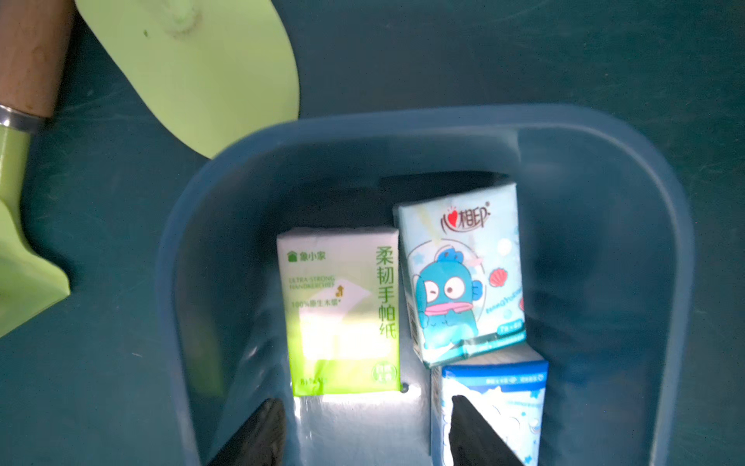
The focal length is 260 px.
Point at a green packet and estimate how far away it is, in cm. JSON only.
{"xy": [337, 266], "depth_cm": 11.5}
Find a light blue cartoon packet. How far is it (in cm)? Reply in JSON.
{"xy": [459, 232], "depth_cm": 11.3}
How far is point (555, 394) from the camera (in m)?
0.13
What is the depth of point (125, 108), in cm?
12.6
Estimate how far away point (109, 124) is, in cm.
12.7
